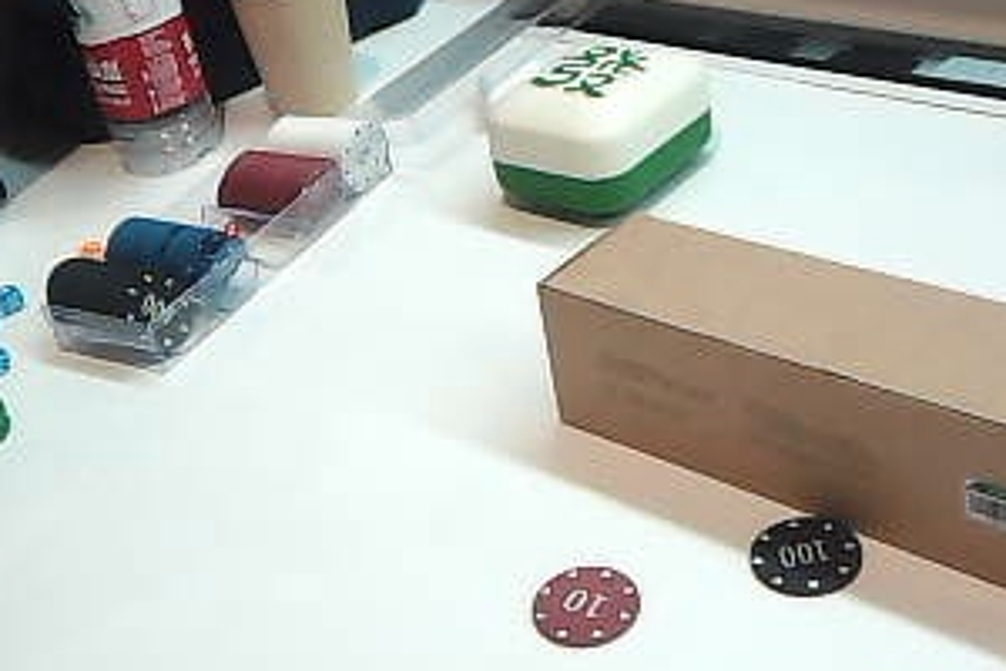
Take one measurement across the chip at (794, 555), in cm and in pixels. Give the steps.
True size ≈ 3.9 cm
Edges: (749, 555), (863, 555)
Size in pixels = 863 - 749 = 114 px
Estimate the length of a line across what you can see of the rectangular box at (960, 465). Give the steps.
True size ≈ 9.0 cm
Edges: (937, 561), (1001, 304)
Size in pixels = sqrt((1001 - 937)^2 + (561 - 304)^2) = 265 px
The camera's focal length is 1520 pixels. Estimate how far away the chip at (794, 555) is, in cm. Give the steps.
Depth = focal length * true size / size in pixels = 1520 * 3.9 / 114 = 52.0 cm
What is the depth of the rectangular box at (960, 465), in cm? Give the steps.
Depth = focal length * true size / size in pixels = 1520 * 9.0 / 265 = 51.6 cm
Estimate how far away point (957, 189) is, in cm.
72.3
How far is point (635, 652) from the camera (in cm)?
51.7
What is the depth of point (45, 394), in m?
0.731
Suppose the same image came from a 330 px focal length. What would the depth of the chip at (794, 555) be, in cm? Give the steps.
Depth = focal length * true size / size in pixels = 330 * 3.9 / 114 = 11.3 cm
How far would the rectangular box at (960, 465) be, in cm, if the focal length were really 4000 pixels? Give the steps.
Depth = focal length * true size / size in pixels = 4000 * 9.0 / 265 = 135.8 cm
